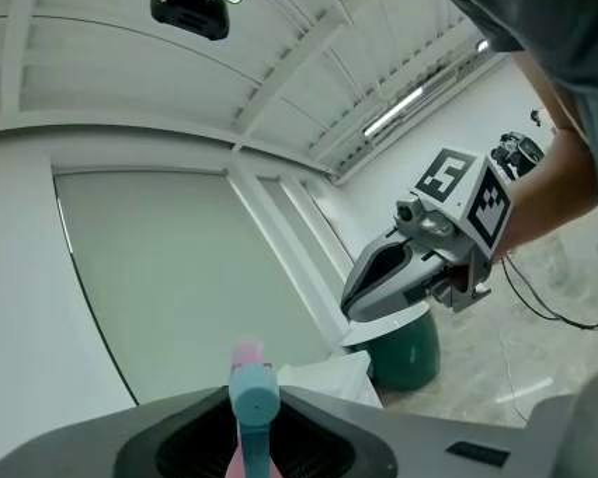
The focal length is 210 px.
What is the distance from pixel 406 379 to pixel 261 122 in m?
2.841

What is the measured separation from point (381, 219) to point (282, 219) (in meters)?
3.044

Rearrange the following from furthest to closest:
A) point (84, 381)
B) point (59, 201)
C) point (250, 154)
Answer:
1. point (250, 154)
2. point (59, 201)
3. point (84, 381)

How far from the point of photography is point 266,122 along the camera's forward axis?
2412 mm

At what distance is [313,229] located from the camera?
2901mm

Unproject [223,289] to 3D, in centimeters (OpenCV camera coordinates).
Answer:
(-49.5, 33.1, 132.0)

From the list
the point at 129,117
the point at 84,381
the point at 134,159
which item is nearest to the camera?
the point at 84,381

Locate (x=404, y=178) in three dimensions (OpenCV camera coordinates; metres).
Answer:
(2.140, -1.246, 4.329)

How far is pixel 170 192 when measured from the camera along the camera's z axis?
1439 mm

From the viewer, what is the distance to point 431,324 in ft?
4.663

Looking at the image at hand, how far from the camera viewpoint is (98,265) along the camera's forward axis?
0.768m

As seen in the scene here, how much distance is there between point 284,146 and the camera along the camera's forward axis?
3.066 metres

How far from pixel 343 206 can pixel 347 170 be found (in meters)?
0.973

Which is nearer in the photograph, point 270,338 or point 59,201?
point 59,201

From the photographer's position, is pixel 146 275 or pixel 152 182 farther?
pixel 152 182

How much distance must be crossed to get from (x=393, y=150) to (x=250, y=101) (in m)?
3.434

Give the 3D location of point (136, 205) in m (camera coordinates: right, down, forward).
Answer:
(-1.034, -0.273, 1.148)

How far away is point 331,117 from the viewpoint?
3119 millimetres

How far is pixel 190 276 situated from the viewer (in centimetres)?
117.4

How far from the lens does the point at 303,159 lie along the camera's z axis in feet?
10.937

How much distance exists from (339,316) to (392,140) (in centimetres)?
390.7

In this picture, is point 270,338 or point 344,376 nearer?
point 344,376

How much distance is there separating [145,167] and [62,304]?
4.072ft
